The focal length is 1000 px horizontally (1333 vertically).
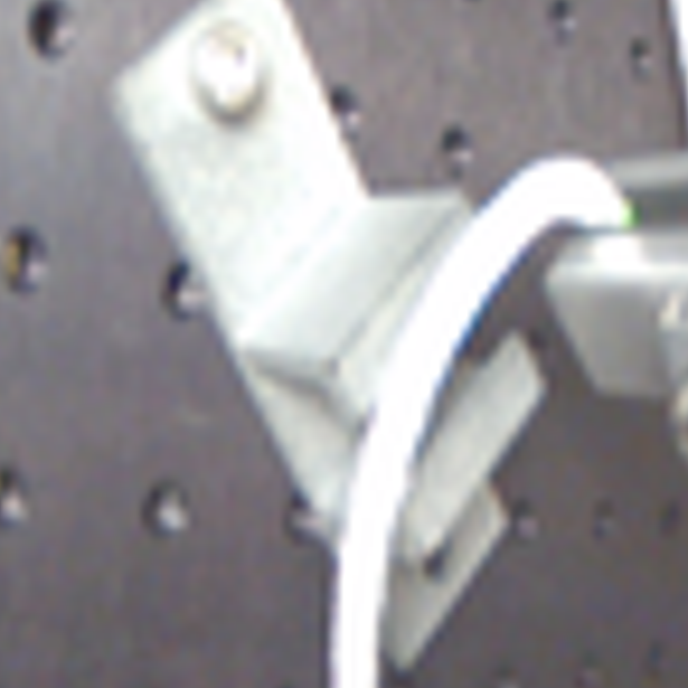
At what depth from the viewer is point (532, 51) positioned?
18.3 centimetres

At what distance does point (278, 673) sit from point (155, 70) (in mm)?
74

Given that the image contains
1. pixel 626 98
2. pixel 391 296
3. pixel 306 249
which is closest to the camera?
pixel 391 296

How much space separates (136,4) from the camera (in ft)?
0.453

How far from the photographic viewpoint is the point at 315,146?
153 millimetres

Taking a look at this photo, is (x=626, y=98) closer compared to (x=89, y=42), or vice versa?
(x=89, y=42)

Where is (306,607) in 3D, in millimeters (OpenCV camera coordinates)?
(-6, 32, 160)

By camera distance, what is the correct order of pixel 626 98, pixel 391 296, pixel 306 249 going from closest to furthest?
pixel 391 296 < pixel 306 249 < pixel 626 98

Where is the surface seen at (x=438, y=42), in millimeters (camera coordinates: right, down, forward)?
(16, -40, 170)

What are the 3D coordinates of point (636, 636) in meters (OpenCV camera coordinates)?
(0.064, 0.049, 0.210)

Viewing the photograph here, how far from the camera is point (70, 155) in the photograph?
134mm

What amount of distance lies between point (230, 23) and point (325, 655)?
0.256 feet

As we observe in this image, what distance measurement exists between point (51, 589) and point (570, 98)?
11.9cm

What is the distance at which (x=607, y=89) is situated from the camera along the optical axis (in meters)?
0.196

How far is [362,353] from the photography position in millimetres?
129

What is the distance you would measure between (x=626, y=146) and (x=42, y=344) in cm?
12.5

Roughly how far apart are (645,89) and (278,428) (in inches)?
4.06

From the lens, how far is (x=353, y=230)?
5.98 inches

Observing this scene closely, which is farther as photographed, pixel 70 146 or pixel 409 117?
pixel 409 117

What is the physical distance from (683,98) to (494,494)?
0.273 feet

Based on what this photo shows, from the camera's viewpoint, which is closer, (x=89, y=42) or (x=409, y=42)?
(x=89, y=42)

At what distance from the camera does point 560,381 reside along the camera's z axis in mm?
191

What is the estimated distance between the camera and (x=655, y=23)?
0.204 m
